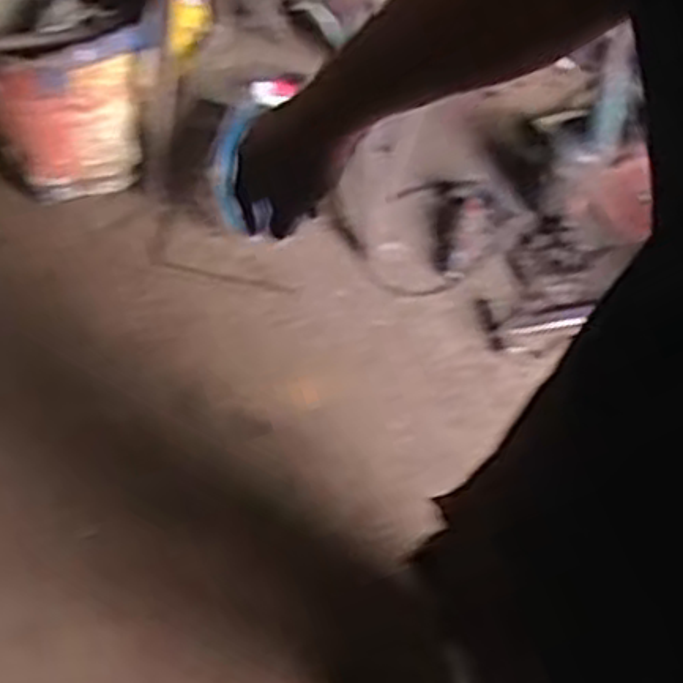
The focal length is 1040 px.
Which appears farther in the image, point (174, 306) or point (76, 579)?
point (174, 306)

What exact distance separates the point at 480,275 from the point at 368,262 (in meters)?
0.177

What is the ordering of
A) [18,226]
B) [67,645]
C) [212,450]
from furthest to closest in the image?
[18,226], [212,450], [67,645]

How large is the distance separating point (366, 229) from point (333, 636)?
25.24 inches

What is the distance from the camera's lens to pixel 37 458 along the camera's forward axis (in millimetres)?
1485

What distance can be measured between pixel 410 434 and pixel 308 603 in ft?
0.943

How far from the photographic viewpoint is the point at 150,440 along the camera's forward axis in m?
1.497

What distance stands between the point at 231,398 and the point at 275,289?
20.3 centimetres

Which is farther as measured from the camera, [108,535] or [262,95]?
[262,95]

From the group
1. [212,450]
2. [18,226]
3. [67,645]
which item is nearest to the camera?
[67,645]

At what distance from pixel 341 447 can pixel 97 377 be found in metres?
0.373

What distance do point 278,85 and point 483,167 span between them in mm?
392

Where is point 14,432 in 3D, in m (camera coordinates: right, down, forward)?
(-0.473, 0.132, 1.498)

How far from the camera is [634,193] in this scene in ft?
5.659

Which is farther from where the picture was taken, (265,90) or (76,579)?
(265,90)

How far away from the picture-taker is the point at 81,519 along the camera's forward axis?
56.96 inches

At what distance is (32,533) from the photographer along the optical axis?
1.434m

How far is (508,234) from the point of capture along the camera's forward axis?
1.666 meters

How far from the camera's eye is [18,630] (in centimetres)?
137.0

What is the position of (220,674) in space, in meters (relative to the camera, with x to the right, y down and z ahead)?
(-0.156, 0.418, 1.364)

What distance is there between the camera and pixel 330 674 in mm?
1366

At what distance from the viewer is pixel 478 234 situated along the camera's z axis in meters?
1.661

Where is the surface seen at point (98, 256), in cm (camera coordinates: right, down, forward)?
(-39.0, -13.7, 164.5)
